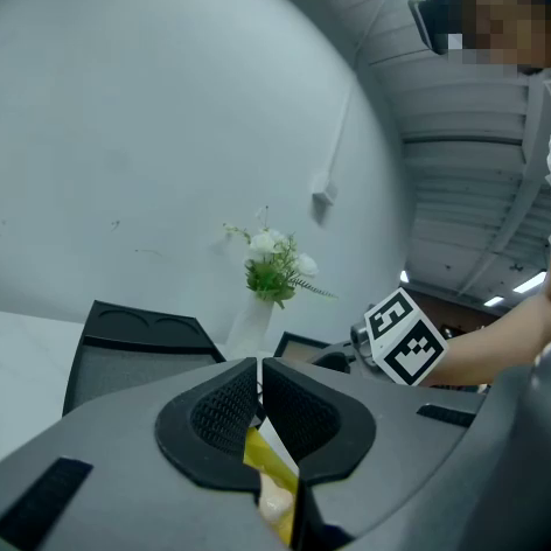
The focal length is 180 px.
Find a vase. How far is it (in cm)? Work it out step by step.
Position in the image: (244, 342)
Edge pixels: (233, 323), (264, 333)
Size in pixels = √((264 − 233)² + (333 − 323)²) = 33 px
Real size ≈ 7.0 cm
Distance = focal length × real size / size in pixels = 180 × 7.0 / 33 = 38.2 cm
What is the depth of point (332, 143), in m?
0.58
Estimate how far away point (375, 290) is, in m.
1.22
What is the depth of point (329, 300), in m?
0.81
